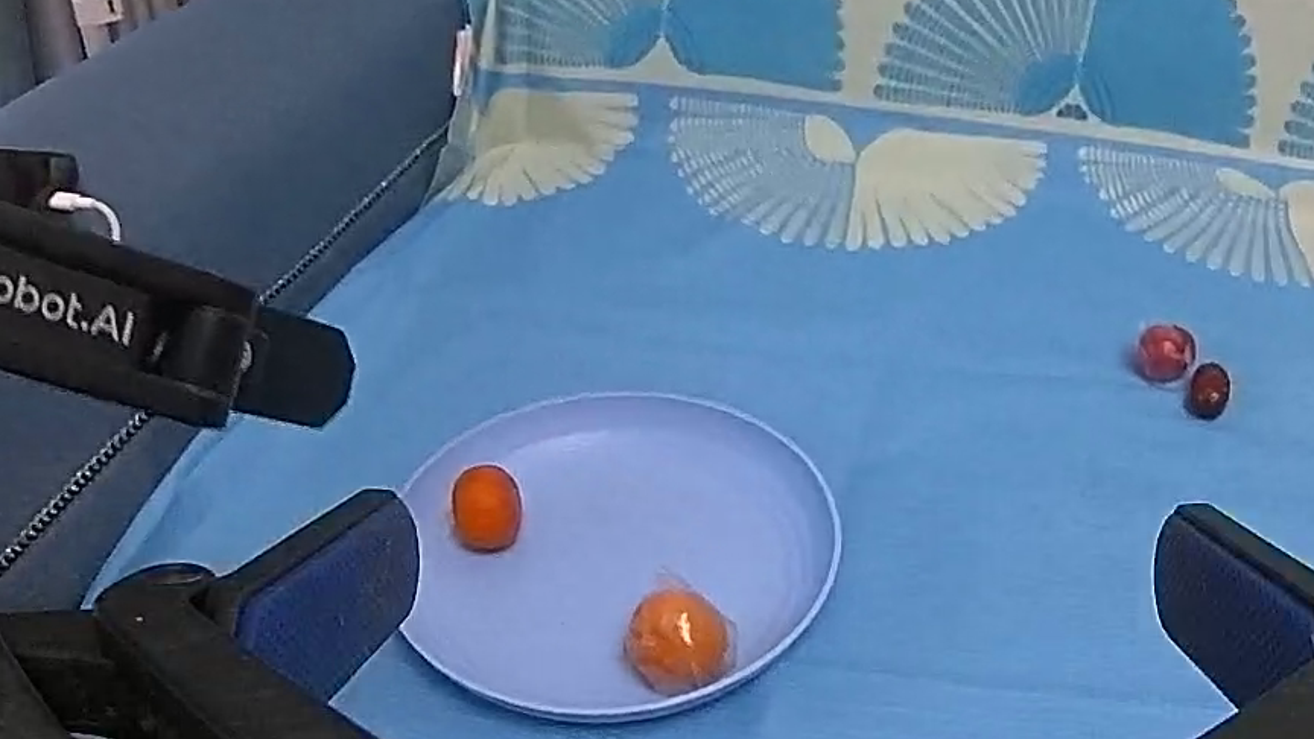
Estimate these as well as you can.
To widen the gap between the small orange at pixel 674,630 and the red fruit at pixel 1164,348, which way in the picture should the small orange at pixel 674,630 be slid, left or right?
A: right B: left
B
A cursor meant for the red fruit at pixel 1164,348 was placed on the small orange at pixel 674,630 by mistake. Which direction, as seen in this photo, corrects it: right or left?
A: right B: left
A
